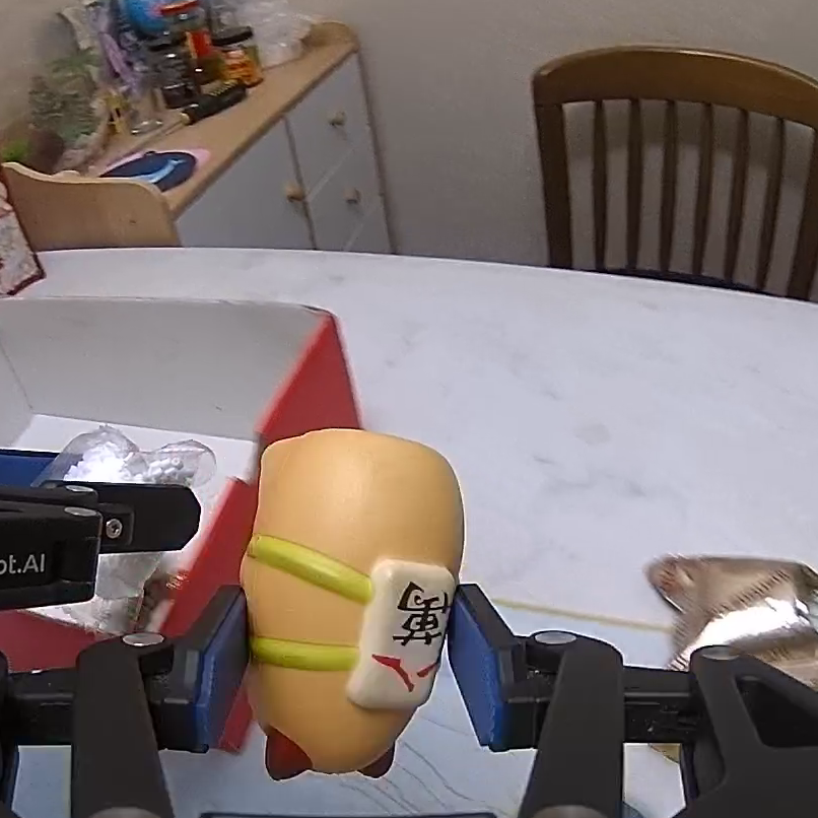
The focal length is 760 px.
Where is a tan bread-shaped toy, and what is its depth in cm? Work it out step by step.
Position in the image: (351, 558)
Opposite edges: (312, 771), (375, 434)
Apparent span = √((375 - 312)² + (771 - 434)²) = 343 px
Physical span ≈ 6.4 cm
Distance = focal length · physical span / apparent span = 760 · 6.4 / 343 = 14.2 cm
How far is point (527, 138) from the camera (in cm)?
115.4
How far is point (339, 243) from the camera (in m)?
1.145
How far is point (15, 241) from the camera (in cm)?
69.7
